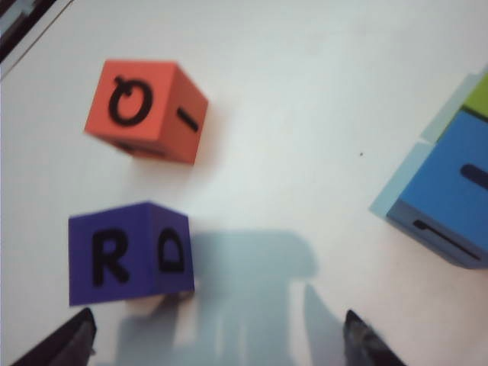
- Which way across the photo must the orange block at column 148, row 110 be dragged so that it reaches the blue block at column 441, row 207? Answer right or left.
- right
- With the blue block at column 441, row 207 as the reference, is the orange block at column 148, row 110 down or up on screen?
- up
